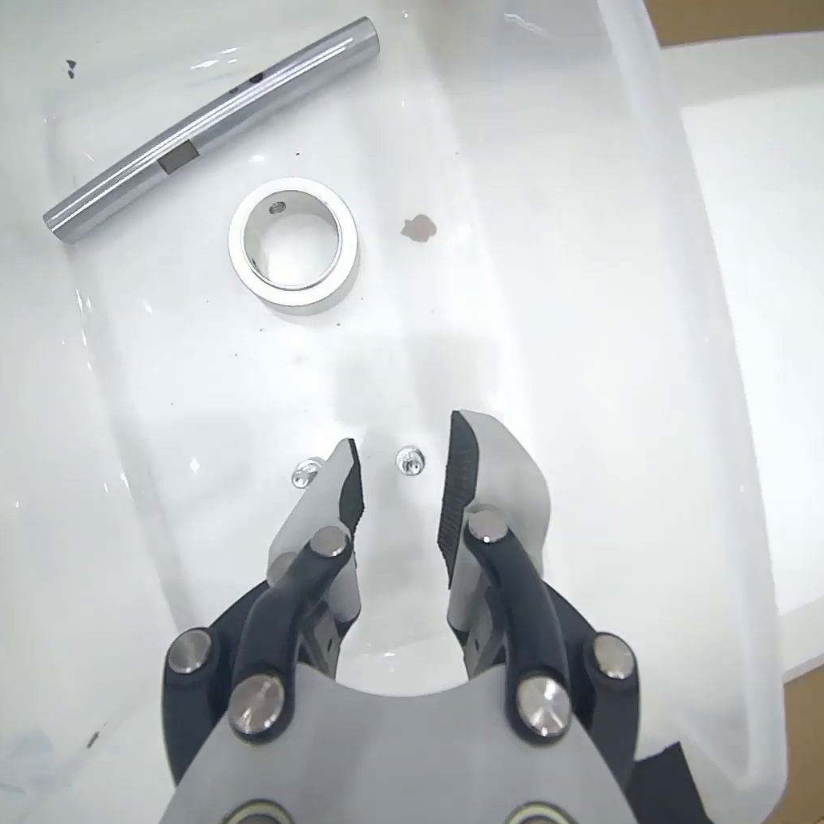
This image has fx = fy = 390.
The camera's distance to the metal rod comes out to 15.1 cm.
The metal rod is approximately 1.5 cm in width.
